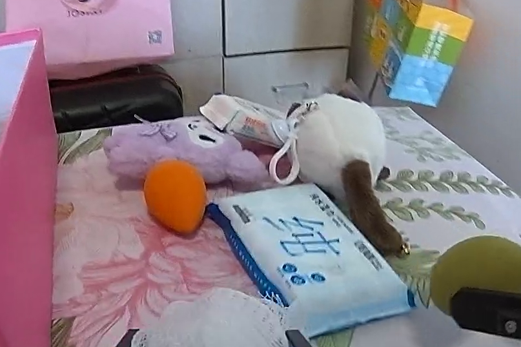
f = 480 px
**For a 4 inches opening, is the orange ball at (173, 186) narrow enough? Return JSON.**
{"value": true}

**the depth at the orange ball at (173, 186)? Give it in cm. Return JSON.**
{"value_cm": 30.3}

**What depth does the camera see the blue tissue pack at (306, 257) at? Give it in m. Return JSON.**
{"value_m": 0.263}

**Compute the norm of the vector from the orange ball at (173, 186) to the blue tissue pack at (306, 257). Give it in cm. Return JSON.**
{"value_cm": 9.6}

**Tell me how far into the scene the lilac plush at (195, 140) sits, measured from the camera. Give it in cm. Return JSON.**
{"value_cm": 34.3}

